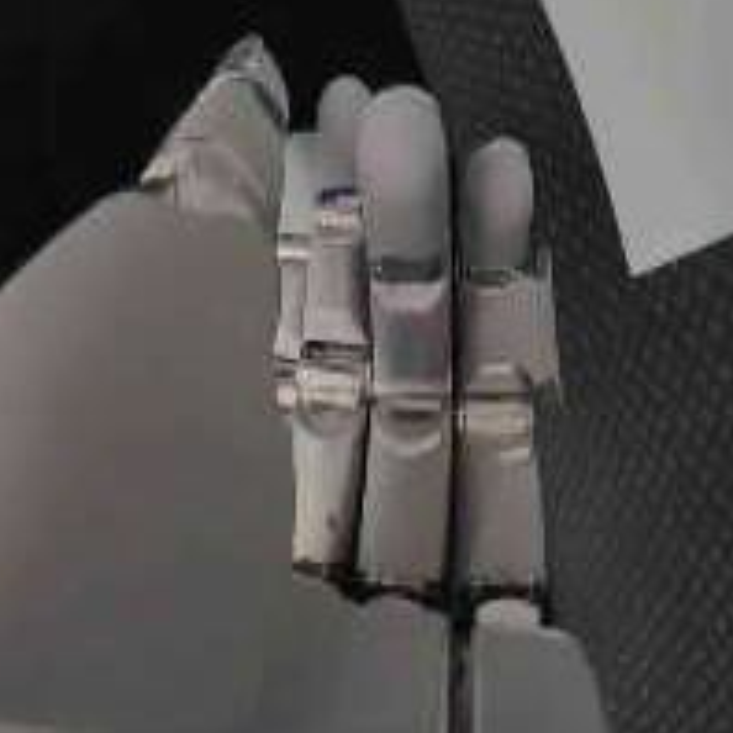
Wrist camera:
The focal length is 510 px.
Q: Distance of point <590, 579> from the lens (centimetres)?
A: 25.8 centimetres
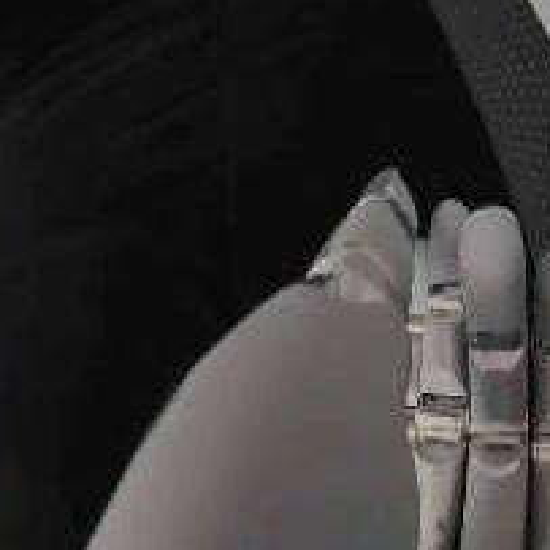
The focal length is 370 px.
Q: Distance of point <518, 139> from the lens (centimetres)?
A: 25.2 centimetres
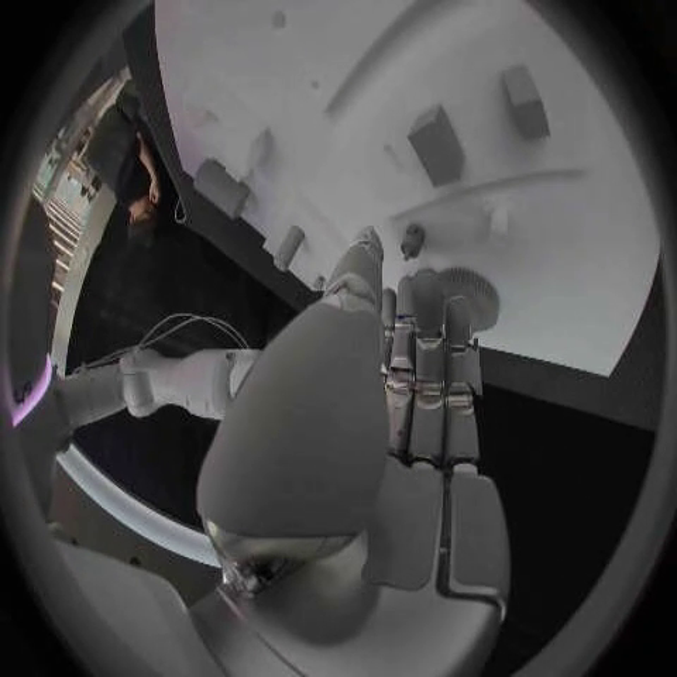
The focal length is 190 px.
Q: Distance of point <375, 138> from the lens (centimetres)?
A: 7.4 centimetres
